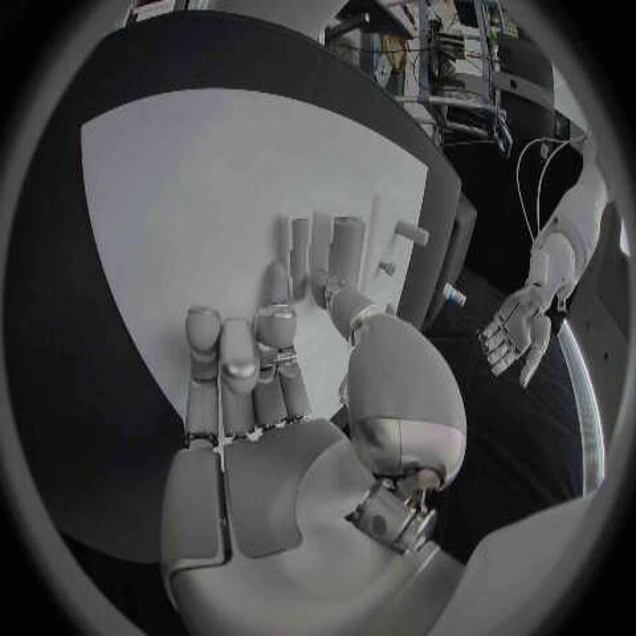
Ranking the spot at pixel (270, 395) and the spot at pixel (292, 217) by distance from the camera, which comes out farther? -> the spot at pixel (292, 217)
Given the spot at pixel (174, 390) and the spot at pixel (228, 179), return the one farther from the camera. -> the spot at pixel (174, 390)
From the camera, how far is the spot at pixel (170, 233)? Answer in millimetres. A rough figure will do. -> 74 millimeters
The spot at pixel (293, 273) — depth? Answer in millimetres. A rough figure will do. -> 139 millimeters
